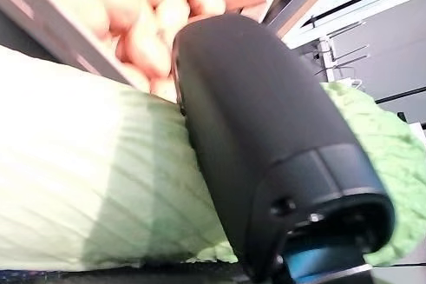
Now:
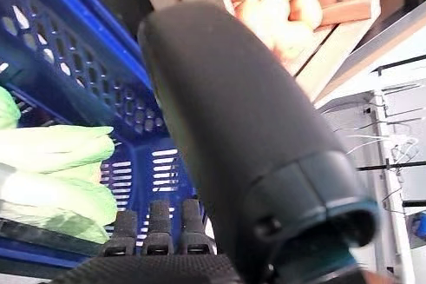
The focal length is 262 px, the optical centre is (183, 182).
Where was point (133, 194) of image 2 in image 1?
hidden
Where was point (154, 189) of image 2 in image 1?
hidden
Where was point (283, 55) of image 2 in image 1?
hidden
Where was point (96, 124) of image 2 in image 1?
hidden
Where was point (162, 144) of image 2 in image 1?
hidden
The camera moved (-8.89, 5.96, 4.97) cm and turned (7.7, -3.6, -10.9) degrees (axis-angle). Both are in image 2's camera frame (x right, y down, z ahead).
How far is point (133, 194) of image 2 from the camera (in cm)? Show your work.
Match in image 1: hidden, so can't triangulate
Estimated depth ≈ 49.9 cm
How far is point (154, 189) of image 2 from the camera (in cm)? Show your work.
Match in image 1: hidden, so can't triangulate
Estimated depth ≈ 48.6 cm
